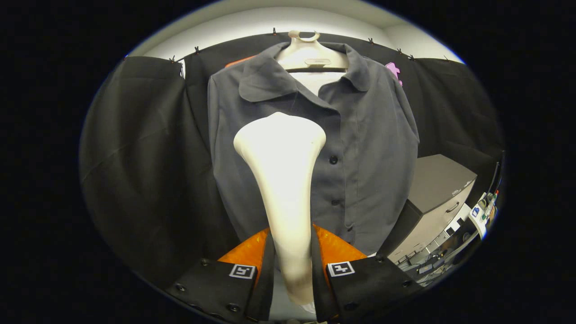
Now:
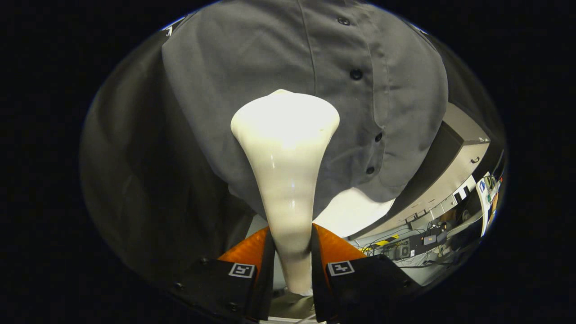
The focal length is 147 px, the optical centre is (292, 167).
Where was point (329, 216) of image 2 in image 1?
hidden
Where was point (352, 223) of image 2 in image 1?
hidden
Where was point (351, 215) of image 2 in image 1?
hidden
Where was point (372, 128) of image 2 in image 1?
[346, 225]
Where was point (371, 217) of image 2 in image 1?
hidden
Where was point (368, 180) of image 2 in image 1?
hidden
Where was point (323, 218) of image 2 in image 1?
hidden
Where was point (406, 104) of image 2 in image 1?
[371, 205]
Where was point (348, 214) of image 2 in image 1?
hidden
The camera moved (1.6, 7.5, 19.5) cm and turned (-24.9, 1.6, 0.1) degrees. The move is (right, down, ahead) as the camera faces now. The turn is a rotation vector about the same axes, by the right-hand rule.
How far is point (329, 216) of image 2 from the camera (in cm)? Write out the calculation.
Same point in image 1: hidden, so can't triangulate
Depth by eye ≈ 33.3 cm
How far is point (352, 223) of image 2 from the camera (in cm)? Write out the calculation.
Same point in image 1: hidden, so can't triangulate
Depth by eye ≈ 37.3 cm
